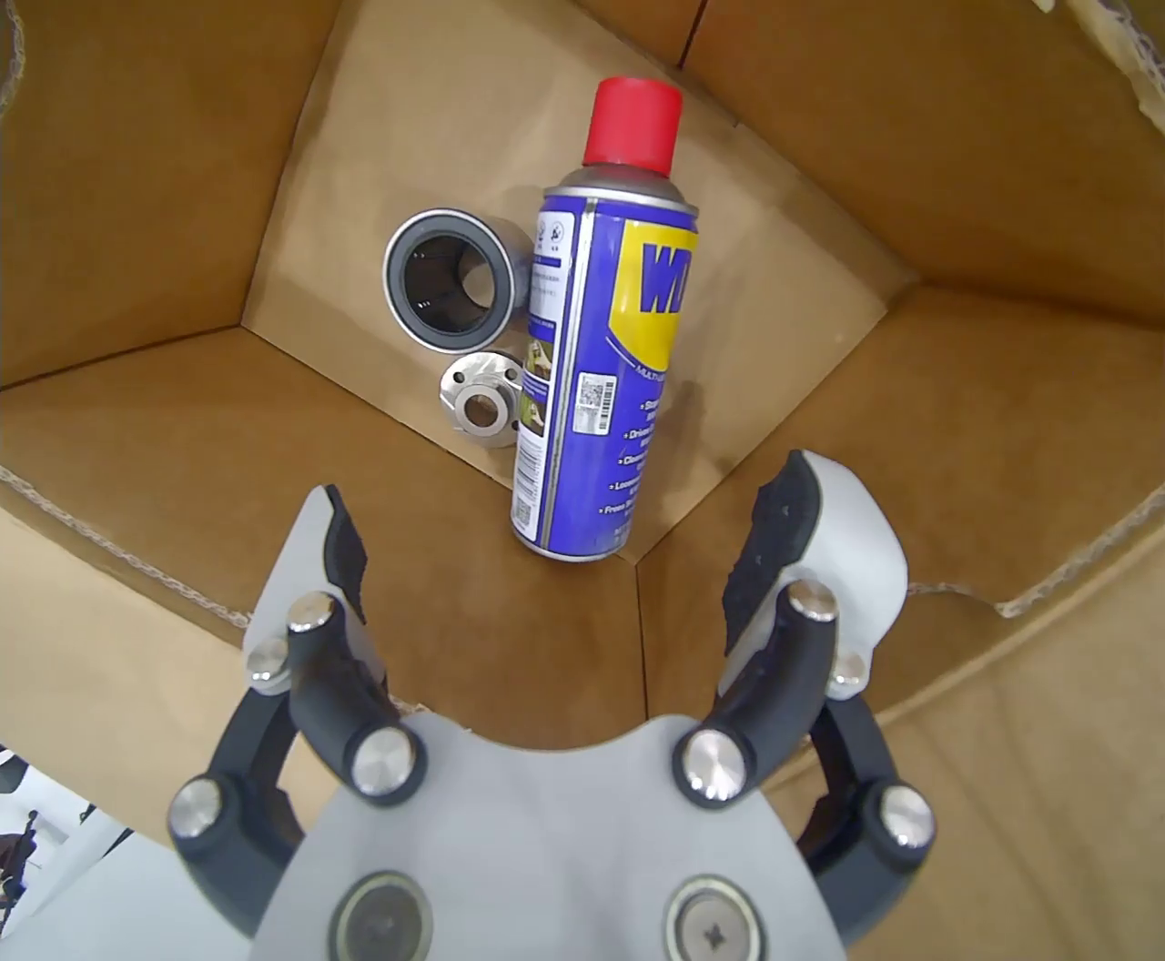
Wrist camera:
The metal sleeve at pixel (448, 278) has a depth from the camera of 20.3 centimeters.
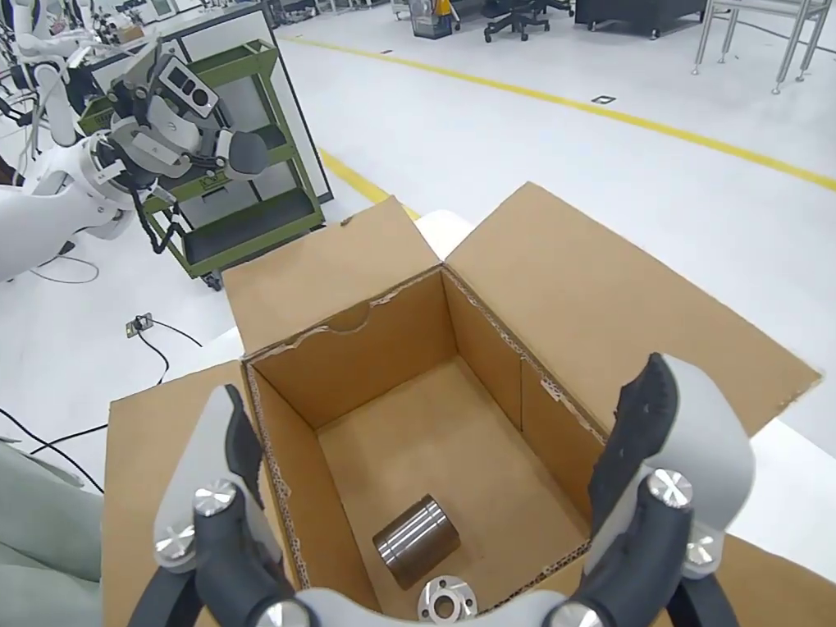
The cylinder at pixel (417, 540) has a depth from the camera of 36.0 centimeters.
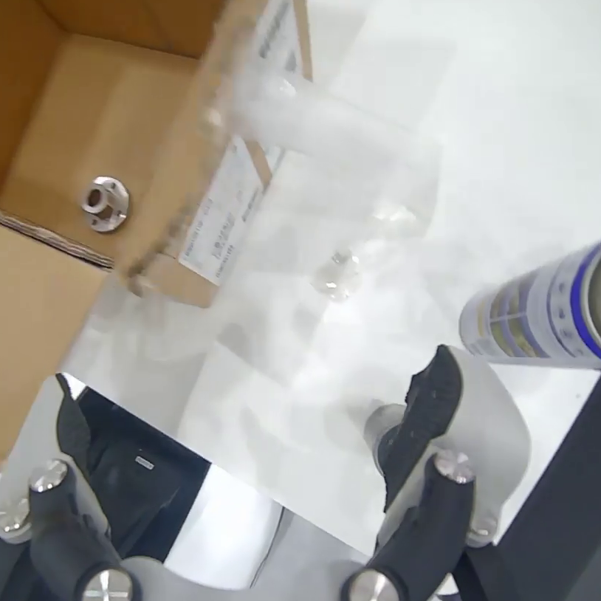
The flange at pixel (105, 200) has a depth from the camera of 34.5 centimeters.
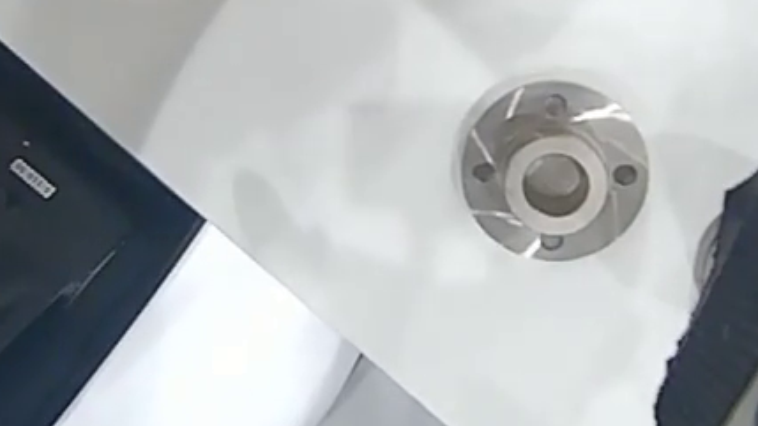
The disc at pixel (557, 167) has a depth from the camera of 25.2 centimeters.
